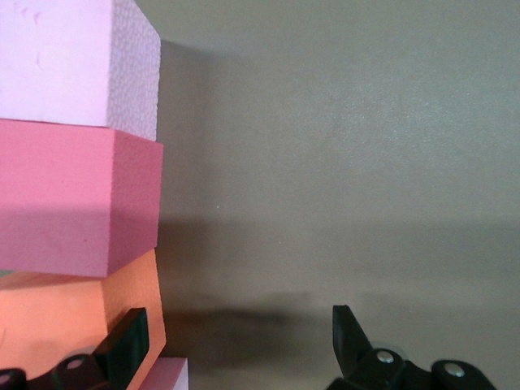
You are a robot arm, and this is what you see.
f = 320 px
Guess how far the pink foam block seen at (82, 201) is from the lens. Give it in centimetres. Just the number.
12.4

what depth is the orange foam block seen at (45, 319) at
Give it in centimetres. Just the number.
12.6

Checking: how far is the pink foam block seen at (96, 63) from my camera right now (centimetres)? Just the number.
12.1

